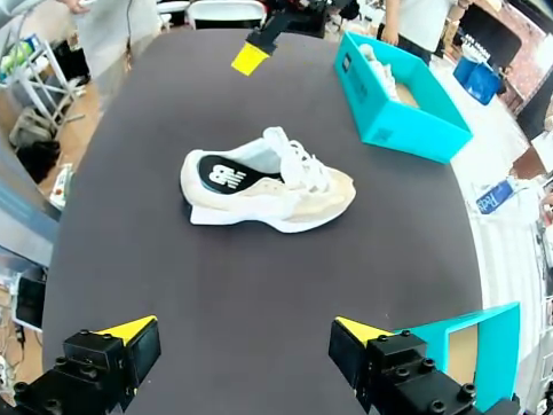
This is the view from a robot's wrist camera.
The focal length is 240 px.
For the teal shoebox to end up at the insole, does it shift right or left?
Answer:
Left.
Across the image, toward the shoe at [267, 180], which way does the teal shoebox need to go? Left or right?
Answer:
Left.
